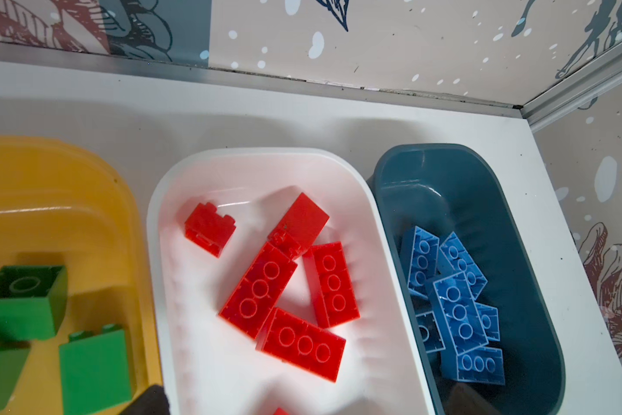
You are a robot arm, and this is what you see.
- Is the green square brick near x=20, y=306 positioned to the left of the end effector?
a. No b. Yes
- b. Yes
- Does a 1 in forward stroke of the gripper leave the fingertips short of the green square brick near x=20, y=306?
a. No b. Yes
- b. Yes
